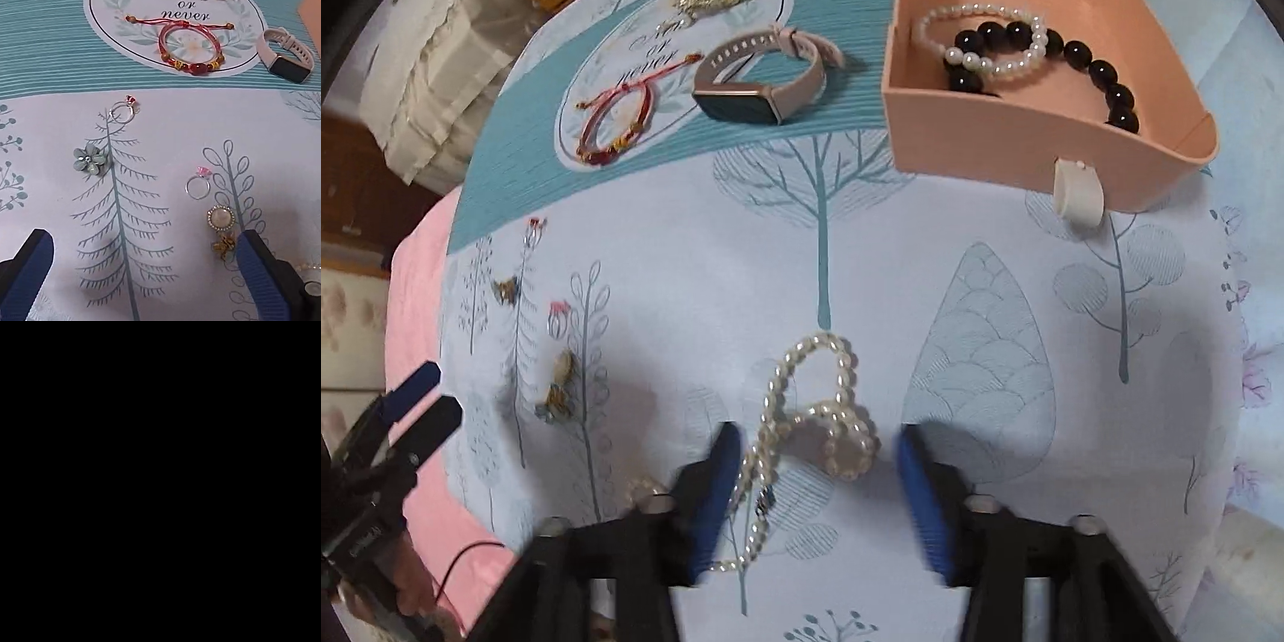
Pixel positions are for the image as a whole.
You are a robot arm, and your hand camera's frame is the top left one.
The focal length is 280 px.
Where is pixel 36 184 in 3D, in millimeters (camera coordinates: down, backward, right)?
(16, -174, -82)

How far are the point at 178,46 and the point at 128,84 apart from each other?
0.216 feet

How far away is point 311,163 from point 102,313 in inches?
8.11

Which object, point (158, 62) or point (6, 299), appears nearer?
point (6, 299)

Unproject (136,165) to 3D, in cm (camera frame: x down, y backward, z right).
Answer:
(0.3, -19.3, -1.7)

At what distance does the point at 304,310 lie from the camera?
6.8 cm

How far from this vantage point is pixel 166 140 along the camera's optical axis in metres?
0.204

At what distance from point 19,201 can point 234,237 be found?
0.492ft

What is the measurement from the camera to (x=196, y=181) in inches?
7.75

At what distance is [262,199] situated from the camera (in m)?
0.202

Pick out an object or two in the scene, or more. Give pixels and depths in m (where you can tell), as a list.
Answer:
- pearl earring (221, 226): 0.188 m
- silver ring (198, 185)
- pink smart band (285, 56)
- flower brooch (89, 158): 0.188 m
- red cord bracelet (189, 47)

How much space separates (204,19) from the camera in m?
0.262

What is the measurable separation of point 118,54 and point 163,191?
12.2 cm

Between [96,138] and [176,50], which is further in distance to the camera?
[176,50]

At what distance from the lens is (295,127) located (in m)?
0.233

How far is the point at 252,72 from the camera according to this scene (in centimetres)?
24.6

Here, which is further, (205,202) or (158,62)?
(158,62)

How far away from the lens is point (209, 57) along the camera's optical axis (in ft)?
0.795
